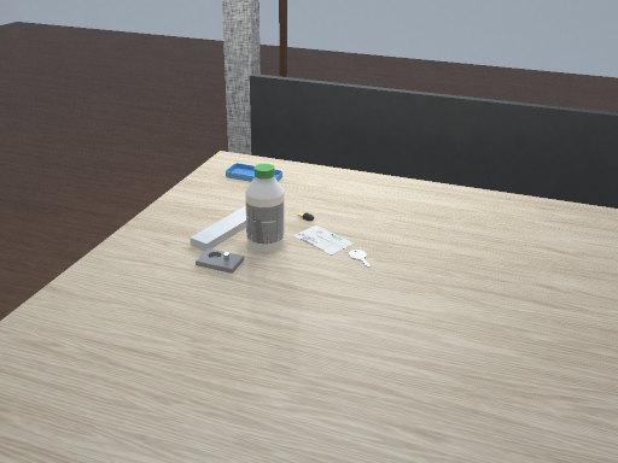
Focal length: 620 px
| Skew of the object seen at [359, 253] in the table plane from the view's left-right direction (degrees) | 50 |
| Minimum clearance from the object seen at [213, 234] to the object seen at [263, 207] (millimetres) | 28 |
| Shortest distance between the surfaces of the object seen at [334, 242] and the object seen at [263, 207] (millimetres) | 21 |
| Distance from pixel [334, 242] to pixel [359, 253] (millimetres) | 52 |
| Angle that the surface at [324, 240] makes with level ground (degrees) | 0 |
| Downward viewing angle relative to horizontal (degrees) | 29 |
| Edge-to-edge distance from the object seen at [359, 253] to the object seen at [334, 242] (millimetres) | 15 |
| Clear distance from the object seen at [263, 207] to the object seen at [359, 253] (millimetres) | 106 |
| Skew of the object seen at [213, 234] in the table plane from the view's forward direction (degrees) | 33 |
